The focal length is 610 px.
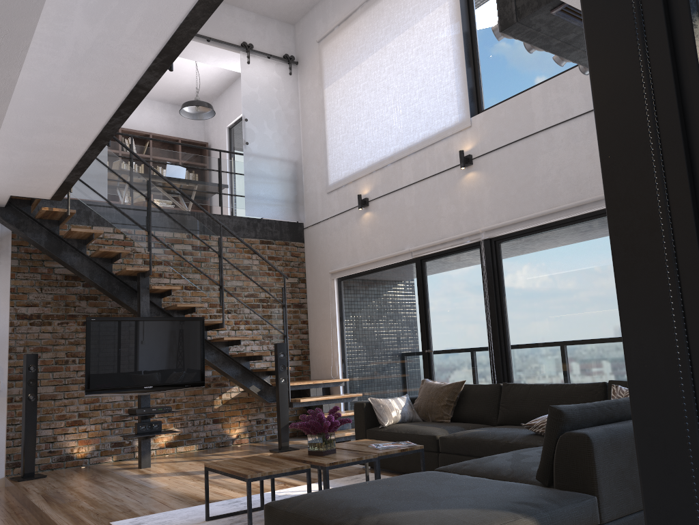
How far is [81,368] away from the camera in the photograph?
262 inches

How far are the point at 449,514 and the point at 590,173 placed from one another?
368 centimetres

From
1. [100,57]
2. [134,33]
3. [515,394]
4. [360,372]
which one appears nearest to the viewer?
[134,33]

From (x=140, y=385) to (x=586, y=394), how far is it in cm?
419

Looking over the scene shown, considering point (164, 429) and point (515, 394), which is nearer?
point (515, 394)

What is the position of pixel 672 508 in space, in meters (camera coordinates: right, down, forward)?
(0.47, 0.35, 0.89)

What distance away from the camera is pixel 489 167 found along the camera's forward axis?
19.3ft

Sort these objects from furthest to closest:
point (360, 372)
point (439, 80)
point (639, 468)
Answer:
point (360, 372), point (439, 80), point (639, 468)

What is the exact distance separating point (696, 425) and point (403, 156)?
6251 mm

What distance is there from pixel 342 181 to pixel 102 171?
9.78 feet

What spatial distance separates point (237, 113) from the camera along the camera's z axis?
10635 mm

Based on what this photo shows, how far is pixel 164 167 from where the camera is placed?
769 cm

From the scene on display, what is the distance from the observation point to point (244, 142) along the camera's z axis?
27.0 feet

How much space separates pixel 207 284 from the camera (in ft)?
21.8

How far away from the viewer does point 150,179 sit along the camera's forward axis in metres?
6.40

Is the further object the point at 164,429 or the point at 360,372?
the point at 360,372

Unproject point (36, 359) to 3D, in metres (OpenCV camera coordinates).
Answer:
(-3.14, 0.88, 6.07)

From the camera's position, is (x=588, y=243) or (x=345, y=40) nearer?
(x=588, y=243)

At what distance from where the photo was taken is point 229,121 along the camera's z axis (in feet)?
35.8

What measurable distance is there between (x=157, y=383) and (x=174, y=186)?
2.09 m

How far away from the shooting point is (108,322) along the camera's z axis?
5989 millimetres

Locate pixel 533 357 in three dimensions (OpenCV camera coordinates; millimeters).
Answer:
(1666, 778, 5481)

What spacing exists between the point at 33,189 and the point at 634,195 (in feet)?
18.7
